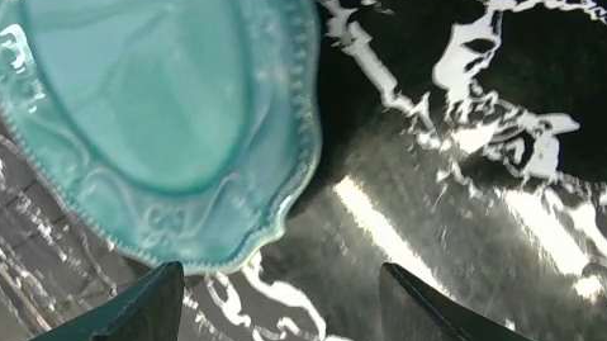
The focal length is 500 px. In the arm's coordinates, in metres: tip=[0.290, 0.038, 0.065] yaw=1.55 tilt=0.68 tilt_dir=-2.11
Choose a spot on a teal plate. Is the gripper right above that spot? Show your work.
Teal plate: pixel (143, 33)
Spot straight below the gripper: (363, 198)
Error right in the picture ≈ -0.097 m
Error up in the picture ≈ 0.051 m
Picture right, in the arm's axes = (cos(yaw), sin(yaw)) = (cos(1.55), sin(1.55)) = (0.021, 1.000)
Picture up, in the arm's axes = (-sin(yaw), cos(yaw)) = (-1.000, 0.021)
Move = error right × picture right + error up × picture up = -0.097 × (0.021, 1.000) + 0.051 × (-1.000, 0.021) = (-0.053, -0.096) m
New position = tip + move = (0.290, 0.038) + (-0.053, -0.096) = (0.237, -0.058) m
Length of the move = √((-0.053)² + (-0.096)²) = 0.110 m
Lined up (within 0.02 m)? 0.110 ≥ 0.02, so no
